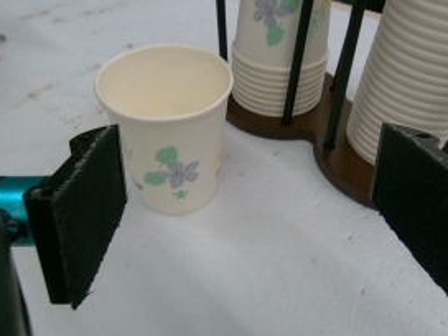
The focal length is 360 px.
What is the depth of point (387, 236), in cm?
20.4
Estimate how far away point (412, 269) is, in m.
0.19
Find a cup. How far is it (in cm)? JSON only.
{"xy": [163, 86], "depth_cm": 21.6}
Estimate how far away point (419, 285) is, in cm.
18.2
